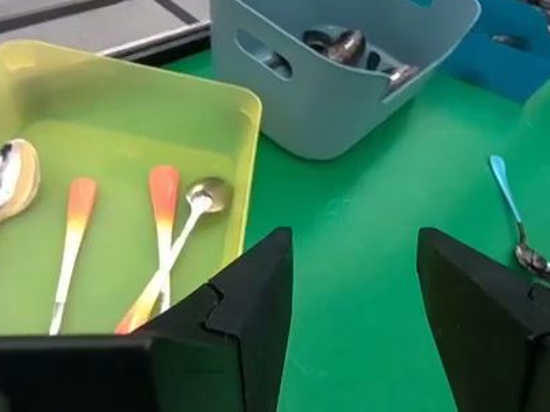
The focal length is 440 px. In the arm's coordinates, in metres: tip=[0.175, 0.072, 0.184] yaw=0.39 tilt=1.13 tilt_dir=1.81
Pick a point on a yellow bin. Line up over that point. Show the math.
Yellow bin: pixel (115, 118)
Going straight down, the gripper lands: below the image
Gap right in the image ≈ -0.124 m
Gap up in the image ≈ 0.211 m
Image right, in the arm's axes = (cos(yaw), sin(yaw)) = (cos(0.39), sin(0.39)) = (0.925, 0.380)
Image up, in the arm's axes = (-sin(yaw), cos(yaw)) = (-0.380, 0.925)
Move = gap right × image right + gap up × image up = -0.124 × (0.925, 0.380) + 0.211 × (-0.380, 0.925) = (-0.195, 0.148) m
Goal = tip + move = (0.175, 0.072) + (-0.195, 0.148) = (-0.020, 0.220) m
Distance to move = √((-0.195)² + 0.148²) = 0.245 m
Lined up to begin with (within 0.02 m)? 0.245 ≥ 0.02, so no
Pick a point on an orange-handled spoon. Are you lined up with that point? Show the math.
Orange-handled spoon: pixel (82, 191)
Going straight down, the gripper lands: below the image
Gap right in the image ≈ -0.126 m
Gap up in the image ≈ 0.143 m
Image right, in the arm's axes = (cos(yaw), sin(yaw)) = (cos(0.39), sin(0.39)) = (0.925, 0.380)
Image up, in the arm's axes = (-sin(yaw), cos(yaw)) = (-0.380, 0.925)
Move = gap right × image right + gap up × image up = -0.126 × (0.925, 0.380) + 0.143 × (-0.380, 0.925) = (-0.171, 0.084) m
Goal = tip + move = (0.175, 0.072) + (-0.171, 0.084) = (0.004, 0.156) m
Distance to move = √((-0.171)² + 0.084²) = 0.191 m
Lined up (within 0.02 m)? 0.191 ≥ 0.02, so no
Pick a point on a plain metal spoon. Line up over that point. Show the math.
Plain metal spoon: pixel (8, 172)
Going straight down, the gripper lands: below the image
Gap right in the image ≈ -0.169 m
Gap up in the image ≈ 0.138 m
Image right, in the arm's axes = (cos(yaw), sin(yaw)) = (cos(0.39), sin(0.39)) = (0.925, 0.380)
Image up, in the arm's axes = (-sin(yaw), cos(yaw)) = (-0.380, 0.925)
Move = gap right × image right + gap up × image up = -0.169 × (0.925, 0.380) + 0.138 × (-0.380, 0.925) = (-0.209, 0.063) m
Goal = tip + move = (0.175, 0.072) + (-0.209, 0.063) = (-0.034, 0.135) m
Distance to move = √((-0.209)² + 0.063²) = 0.218 m
Lined up to begin with (within 0.02 m)? 0.218 ≥ 0.02, so no
